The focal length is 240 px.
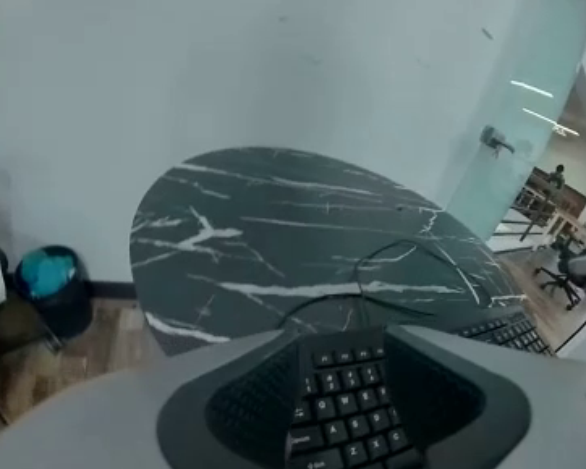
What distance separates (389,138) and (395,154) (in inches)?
3.28

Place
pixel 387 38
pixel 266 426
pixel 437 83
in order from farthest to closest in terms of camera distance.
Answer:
pixel 437 83 → pixel 387 38 → pixel 266 426

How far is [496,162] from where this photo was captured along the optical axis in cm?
86.8

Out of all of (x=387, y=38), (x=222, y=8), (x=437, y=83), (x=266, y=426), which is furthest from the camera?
(x=437, y=83)

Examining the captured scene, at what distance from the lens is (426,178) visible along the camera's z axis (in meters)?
0.992

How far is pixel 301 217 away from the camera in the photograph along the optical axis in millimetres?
443

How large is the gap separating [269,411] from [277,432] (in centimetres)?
1.5

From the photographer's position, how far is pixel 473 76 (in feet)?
2.378

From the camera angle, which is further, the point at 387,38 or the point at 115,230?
the point at 115,230

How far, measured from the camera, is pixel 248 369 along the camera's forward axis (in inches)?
2.90

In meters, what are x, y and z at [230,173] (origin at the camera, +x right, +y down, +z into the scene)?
(-0.134, -0.127, 0.513)

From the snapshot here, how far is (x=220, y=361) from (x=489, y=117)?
4.531 feet

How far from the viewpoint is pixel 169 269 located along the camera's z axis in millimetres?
279

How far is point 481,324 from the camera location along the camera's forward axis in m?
0.281

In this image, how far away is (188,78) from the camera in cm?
56.1

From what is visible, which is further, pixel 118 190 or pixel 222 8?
pixel 118 190

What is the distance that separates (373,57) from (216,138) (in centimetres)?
54.9

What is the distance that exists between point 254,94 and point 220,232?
47.4cm

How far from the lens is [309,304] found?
287 millimetres

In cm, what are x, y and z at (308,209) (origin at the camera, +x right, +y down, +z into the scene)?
(2.9, -4.9, 47.3)

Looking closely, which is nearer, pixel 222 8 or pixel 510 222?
pixel 222 8

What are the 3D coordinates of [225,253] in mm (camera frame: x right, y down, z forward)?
(-88, 25, 325)

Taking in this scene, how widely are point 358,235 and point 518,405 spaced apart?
41.3cm
